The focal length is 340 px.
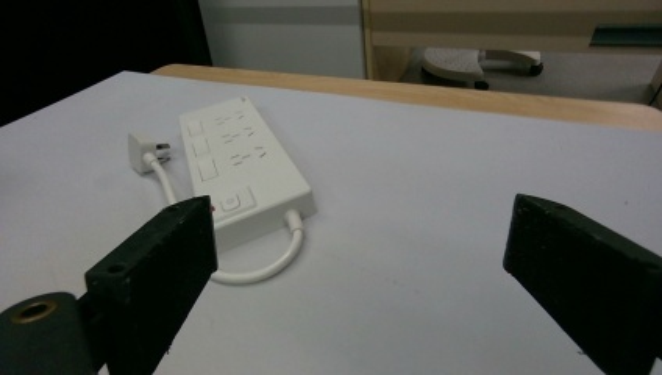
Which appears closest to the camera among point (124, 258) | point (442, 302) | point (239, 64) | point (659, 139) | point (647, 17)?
point (124, 258)

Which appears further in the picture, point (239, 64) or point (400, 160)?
point (239, 64)

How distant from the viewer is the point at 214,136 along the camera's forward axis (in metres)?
0.342

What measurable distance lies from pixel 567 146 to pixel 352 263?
0.739 feet

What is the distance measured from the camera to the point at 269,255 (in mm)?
246

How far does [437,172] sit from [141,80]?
539 mm

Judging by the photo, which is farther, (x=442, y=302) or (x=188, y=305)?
(x=442, y=302)

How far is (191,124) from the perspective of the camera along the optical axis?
1.214 ft

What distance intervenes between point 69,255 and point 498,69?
6.710 ft

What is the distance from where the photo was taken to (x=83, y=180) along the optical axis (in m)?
0.358

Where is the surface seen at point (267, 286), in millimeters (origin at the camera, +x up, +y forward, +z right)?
(-66, 225, -42)

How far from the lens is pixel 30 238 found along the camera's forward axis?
29.5cm

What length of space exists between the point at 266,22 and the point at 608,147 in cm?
153.2

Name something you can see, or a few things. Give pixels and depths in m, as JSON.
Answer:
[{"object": "white power strip", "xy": [244, 166], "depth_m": 0.295}, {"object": "white plug", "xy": [145, 152], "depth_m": 0.336}]

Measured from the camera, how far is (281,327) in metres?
0.201

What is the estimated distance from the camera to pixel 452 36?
131.7 centimetres

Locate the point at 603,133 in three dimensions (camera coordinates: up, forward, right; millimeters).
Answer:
(49, 307, 249)

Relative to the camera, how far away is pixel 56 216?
315 millimetres
